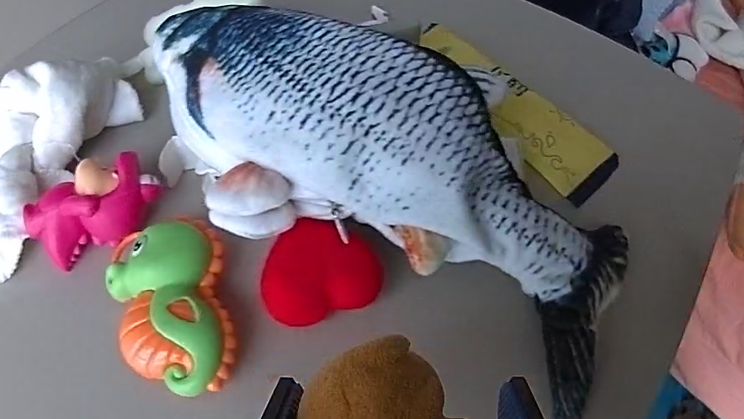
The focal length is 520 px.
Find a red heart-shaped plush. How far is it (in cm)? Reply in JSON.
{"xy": [316, 275], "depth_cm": 19.5}
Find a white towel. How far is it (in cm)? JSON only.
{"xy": [45, 107], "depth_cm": 20.8}
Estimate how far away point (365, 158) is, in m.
0.18
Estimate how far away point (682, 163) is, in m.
0.28
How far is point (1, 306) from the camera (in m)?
0.20
